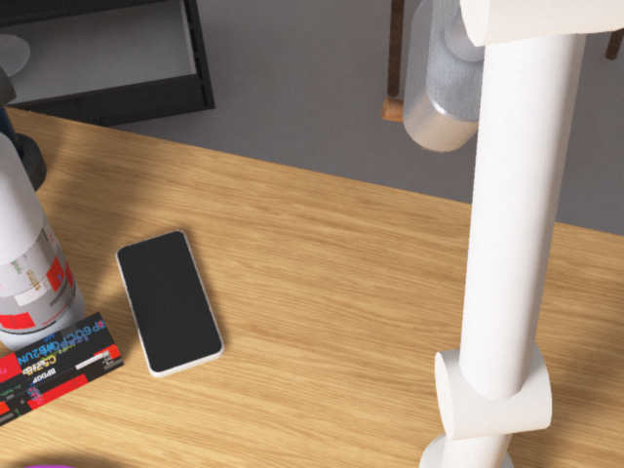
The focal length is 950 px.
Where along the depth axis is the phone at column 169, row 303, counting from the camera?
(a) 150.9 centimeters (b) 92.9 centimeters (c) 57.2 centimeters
b
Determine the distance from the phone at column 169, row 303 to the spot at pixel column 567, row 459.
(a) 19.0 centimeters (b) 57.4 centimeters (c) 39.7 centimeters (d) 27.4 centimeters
c
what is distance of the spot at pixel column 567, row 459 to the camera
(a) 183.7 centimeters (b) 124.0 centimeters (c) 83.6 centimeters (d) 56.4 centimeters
c
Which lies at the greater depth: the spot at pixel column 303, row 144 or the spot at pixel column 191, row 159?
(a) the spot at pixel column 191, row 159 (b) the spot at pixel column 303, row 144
b
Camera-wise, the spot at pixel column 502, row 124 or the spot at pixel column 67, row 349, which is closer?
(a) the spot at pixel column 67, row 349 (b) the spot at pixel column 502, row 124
b
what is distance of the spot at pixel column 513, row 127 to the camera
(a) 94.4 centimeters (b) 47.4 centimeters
b
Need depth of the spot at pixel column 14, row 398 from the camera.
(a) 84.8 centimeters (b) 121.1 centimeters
a
